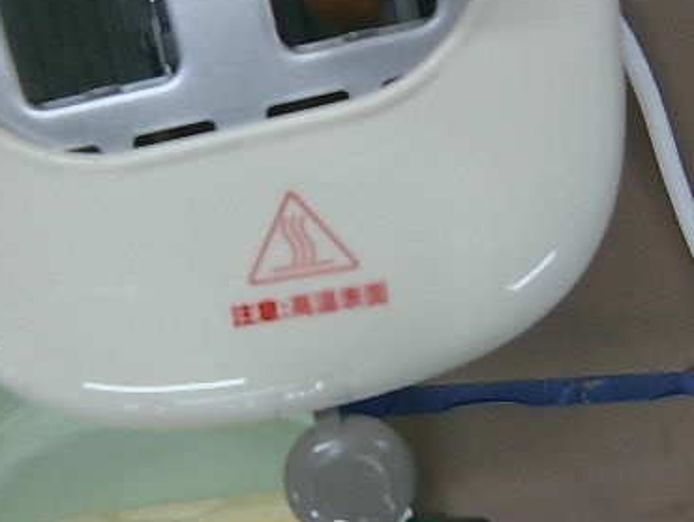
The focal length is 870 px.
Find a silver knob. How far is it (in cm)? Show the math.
Position in the image: (346, 485)
Opposite edges: (283, 464), (415, 492)
Apparent size = sqrt((415 - 283)^2 + (492 - 464)^2) = 135 px
Physical size: about 2.5 cm
Depth = focal length * physical size / apparent size = 870 * 2.5 / 135 = 16.1 cm
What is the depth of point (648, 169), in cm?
29.3
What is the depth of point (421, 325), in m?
0.143
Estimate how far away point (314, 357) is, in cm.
14.3
